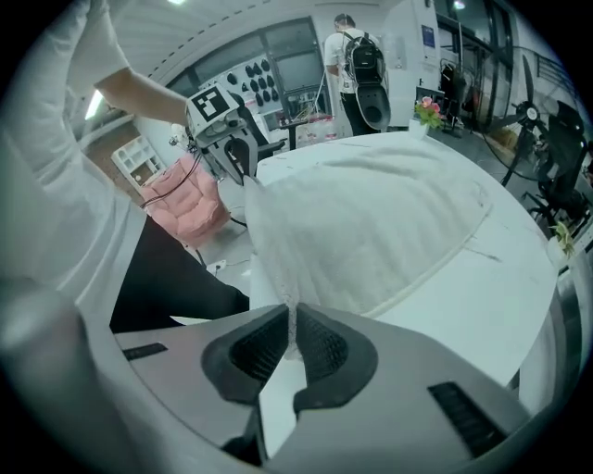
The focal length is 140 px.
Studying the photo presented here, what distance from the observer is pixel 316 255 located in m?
0.18

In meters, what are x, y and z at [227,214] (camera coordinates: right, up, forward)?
(-0.586, 0.182, 1.157)

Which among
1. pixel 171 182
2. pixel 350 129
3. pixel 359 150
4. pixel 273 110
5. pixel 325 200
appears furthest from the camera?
pixel 273 110

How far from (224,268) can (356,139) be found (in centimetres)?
127.1

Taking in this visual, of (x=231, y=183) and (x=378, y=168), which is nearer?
(x=378, y=168)

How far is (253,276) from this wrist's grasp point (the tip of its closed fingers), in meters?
0.10

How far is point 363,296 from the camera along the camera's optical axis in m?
0.14

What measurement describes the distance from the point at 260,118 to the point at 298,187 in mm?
2784

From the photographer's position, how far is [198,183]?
1145 mm

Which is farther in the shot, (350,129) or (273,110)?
(273,110)

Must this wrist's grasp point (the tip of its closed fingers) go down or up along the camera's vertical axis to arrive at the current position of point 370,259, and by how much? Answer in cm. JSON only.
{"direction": "up", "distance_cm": 2.2}

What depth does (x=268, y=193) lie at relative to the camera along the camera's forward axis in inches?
12.16

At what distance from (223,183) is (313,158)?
2.52 metres

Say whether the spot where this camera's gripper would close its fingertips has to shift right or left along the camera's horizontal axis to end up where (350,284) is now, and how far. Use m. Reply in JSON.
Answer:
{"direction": "right", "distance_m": 0.071}

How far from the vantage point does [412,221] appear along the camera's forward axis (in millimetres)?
177

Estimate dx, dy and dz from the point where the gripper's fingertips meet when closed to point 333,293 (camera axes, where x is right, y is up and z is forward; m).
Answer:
(0.051, -0.013, 0.043)

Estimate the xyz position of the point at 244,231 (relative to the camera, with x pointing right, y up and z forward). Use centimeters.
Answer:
(-50.9, 3.2, 137.8)

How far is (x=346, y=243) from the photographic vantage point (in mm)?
183

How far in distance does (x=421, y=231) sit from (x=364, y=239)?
9.0 centimetres

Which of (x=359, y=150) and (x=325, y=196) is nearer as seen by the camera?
(x=325, y=196)

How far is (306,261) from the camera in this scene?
18.2cm

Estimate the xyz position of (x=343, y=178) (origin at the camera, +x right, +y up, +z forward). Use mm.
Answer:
(105, 122, 280)

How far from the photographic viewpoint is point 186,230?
0.96 meters

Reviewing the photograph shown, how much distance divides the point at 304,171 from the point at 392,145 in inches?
12.14

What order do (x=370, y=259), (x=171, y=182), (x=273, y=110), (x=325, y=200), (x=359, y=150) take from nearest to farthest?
(x=370, y=259) → (x=325, y=200) → (x=359, y=150) → (x=171, y=182) → (x=273, y=110)

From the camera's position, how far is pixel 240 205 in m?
1.73

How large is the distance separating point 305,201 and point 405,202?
0.18 metres
